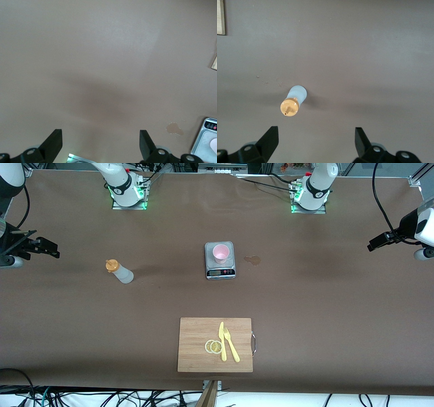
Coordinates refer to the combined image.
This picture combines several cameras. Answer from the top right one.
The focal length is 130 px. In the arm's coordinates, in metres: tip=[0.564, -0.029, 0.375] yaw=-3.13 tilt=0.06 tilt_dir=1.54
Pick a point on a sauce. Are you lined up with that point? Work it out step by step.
Sauce: at (294, 102)
Where the gripper would land: (323, 80)
Offset right in the picture ≈ -0.083 m
Offset up in the picture ≈ -0.037 m
Picture right, in the arm's axes = (cos(yaw), sin(yaw)) = (cos(-3.13), sin(-3.13)) = (-1.000, -0.012)
Picture up, in the arm's axes = (-sin(yaw), cos(yaw)) = (0.012, -1.000)
Move = offset right × picture right + offset up × picture up = -0.083 × (-1.000, -0.012) + (-0.037) × (0.012, -1.000) = (0.083, 0.038) m
New position = tip + move = (0.564, -0.029) + (0.083, 0.038) = (0.647, 0.009) m
Length of the move = √(0.083² + 0.038²) = 0.091 m
Lined up (within 0.02 m)? 0.091 ≥ 0.02, so no
